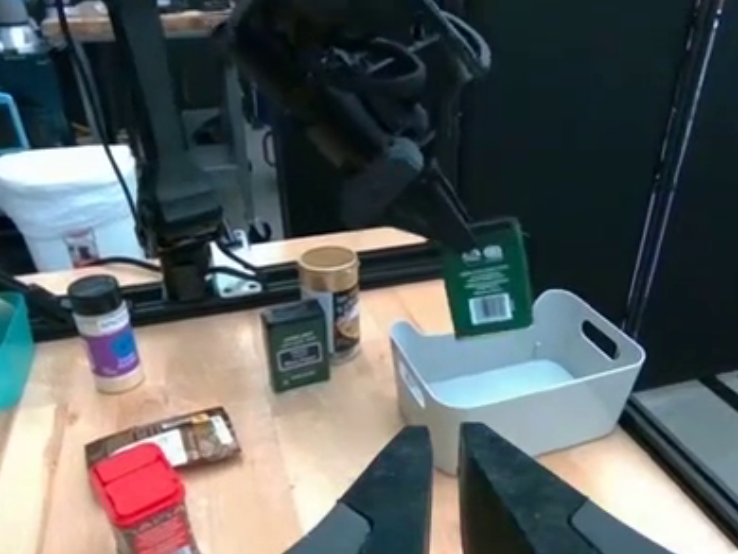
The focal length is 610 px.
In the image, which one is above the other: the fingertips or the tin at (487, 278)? the tin at (487, 278)
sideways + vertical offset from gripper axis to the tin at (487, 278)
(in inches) right: 2.5; down: 2.3
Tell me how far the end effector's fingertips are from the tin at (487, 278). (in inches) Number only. 13.7
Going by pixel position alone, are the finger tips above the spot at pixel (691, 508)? yes
